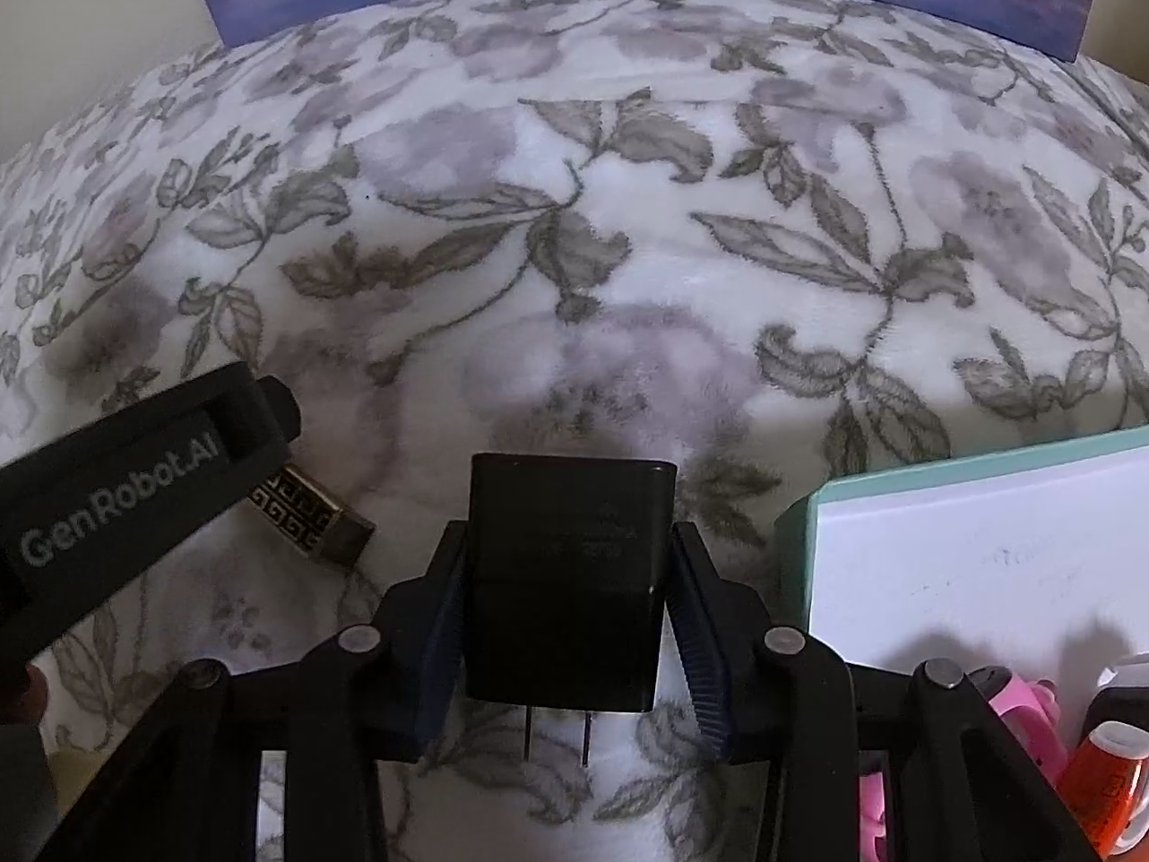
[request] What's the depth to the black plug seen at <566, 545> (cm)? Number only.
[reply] 10.2
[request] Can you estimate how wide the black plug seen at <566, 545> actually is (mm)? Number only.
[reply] 38
